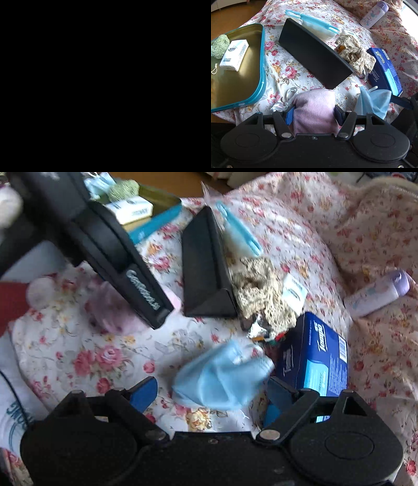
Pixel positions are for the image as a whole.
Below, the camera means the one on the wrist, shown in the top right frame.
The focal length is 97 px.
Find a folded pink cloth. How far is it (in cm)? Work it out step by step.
Pixel: (314, 103)
Edges: (293, 111), (333, 112)
Size in the image = √((333 - 293)² + (112 - 111)²) = 40 px
Actual size ≈ 5.4 cm
Depth = focal length · actual size / size in the image = 97 · 5.4 / 40 = 13.1 cm
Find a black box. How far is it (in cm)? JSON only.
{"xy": [314, 54], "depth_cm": 16.5}
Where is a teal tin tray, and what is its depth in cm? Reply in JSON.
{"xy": [263, 72], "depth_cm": 14.3}
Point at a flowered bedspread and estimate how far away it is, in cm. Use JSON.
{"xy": [283, 72], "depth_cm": 17.8}
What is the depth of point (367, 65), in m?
0.175
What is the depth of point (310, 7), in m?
0.289
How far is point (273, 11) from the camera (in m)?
0.245
